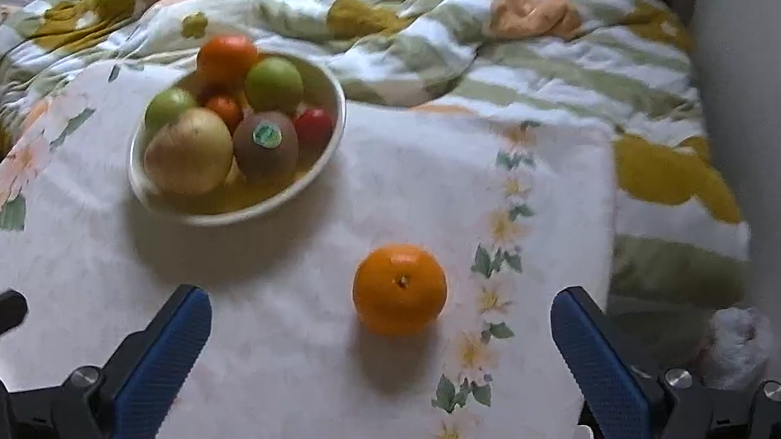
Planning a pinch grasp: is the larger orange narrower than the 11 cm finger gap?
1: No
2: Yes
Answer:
2
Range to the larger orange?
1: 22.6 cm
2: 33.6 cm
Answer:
1
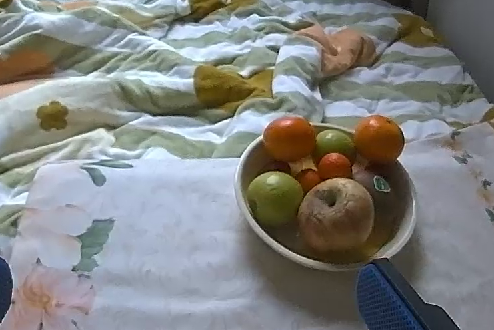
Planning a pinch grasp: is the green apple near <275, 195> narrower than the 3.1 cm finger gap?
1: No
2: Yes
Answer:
1
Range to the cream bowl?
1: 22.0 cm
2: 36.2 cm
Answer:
2
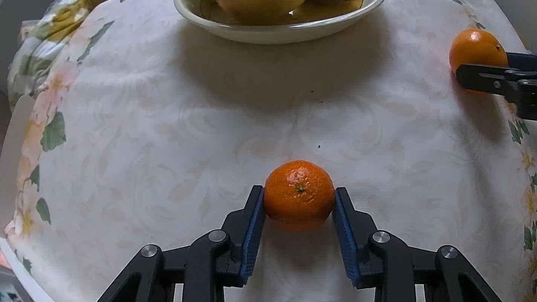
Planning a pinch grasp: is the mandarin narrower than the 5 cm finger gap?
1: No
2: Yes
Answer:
2
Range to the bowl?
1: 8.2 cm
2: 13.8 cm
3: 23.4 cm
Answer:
2
